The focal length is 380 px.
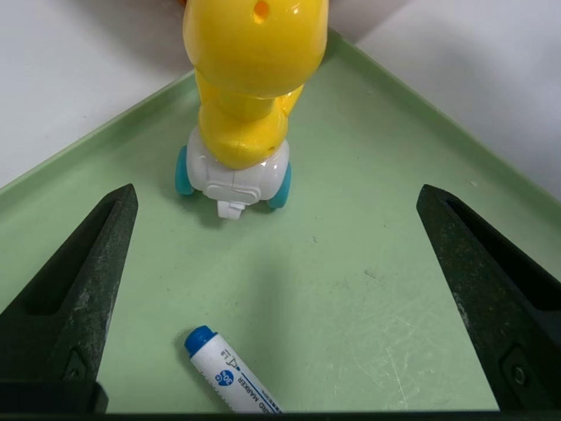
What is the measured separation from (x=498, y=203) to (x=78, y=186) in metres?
0.234

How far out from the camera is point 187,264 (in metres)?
0.182

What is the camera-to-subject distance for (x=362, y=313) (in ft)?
0.615

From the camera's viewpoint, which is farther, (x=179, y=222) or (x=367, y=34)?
(x=367, y=34)

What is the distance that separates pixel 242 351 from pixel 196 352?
0.080ft

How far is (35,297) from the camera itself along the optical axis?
7.3 cm

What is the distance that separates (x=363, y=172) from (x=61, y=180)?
6.51 inches

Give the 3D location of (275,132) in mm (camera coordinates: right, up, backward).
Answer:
(-3, 34, -163)

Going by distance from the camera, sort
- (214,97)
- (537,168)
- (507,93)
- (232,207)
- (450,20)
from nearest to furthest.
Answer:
1. (214,97)
2. (232,207)
3. (537,168)
4. (507,93)
5. (450,20)

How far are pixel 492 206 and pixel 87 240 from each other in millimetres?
217

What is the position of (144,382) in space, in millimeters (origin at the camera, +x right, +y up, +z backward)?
(-59, -74, -158)

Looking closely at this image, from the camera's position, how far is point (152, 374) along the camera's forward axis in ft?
0.525

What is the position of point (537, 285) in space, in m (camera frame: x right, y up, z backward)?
(0.054, -0.016, -0.085)

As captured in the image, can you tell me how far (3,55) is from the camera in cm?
21.4

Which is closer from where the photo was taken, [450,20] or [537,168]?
[537,168]

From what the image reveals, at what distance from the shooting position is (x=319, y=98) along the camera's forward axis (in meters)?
0.240

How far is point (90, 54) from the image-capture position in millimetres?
226

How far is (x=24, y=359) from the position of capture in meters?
0.061

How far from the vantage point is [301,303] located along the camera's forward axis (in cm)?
18.4

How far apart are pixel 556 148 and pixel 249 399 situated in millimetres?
243

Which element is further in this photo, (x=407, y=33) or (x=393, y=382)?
(x=407, y=33)

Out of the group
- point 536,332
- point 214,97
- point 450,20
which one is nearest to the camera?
point 536,332

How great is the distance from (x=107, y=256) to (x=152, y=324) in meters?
0.090
